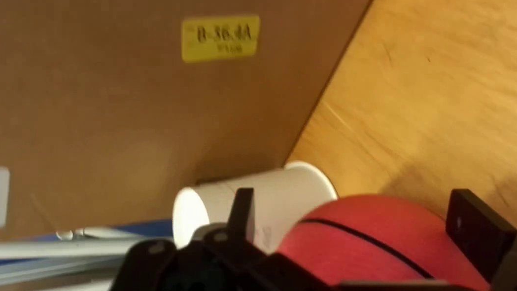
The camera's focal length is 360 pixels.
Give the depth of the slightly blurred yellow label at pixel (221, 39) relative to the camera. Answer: ~21.0 cm
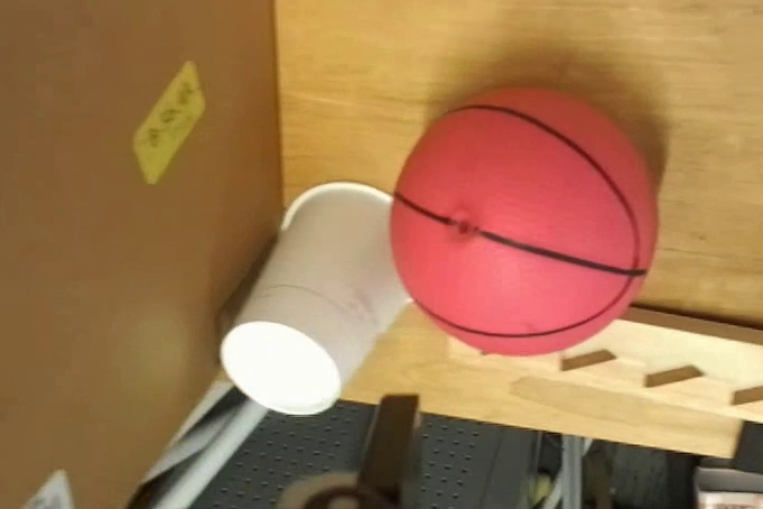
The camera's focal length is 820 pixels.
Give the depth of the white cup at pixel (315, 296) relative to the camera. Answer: ~39.5 cm
